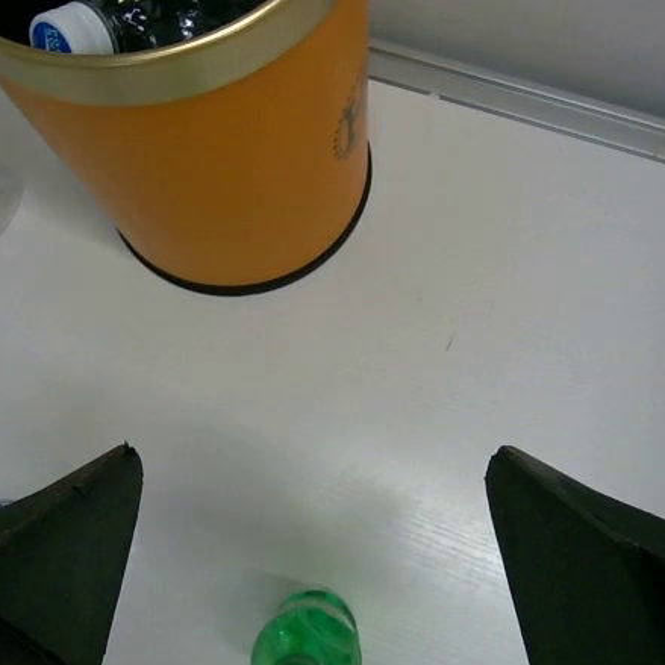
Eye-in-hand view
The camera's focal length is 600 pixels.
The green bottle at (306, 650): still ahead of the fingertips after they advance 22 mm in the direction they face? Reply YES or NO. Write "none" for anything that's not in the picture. NO
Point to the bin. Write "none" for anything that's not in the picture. (238, 167)
